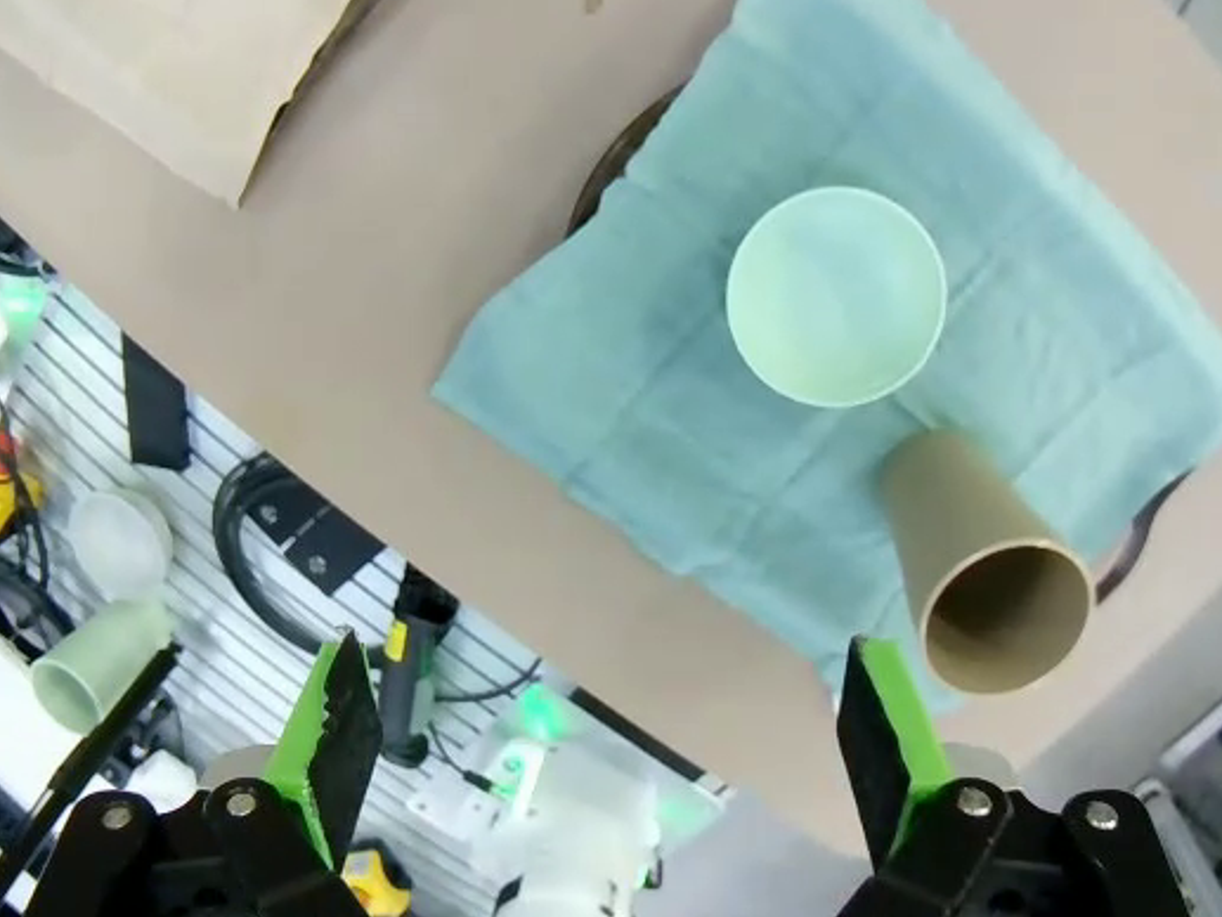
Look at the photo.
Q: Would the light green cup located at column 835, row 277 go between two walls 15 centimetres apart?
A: yes
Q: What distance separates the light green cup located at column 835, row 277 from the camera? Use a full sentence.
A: The range from the camera to the light green cup located at column 835, row 277 is 0.425 metres.
